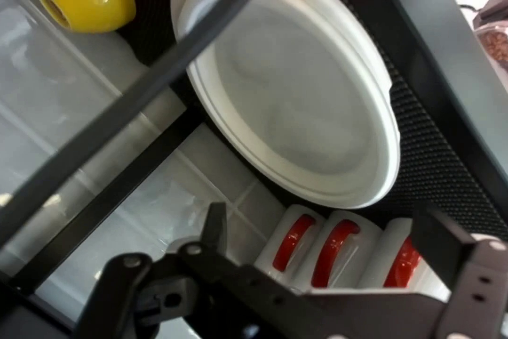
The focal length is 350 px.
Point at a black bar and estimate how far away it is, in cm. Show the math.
Location: (112, 202)
Edge pixels: (19, 288), (199, 113)
Apparent size = √((199 - 19)² + (288 - 113)²) = 251 px
True size ≈ 30.2 cm
Depth = focal length · true size / apparent size = 350 · 30.2 / 251 = 42.1 cm
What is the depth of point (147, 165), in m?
0.458
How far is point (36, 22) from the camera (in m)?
0.412
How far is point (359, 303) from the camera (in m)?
0.091
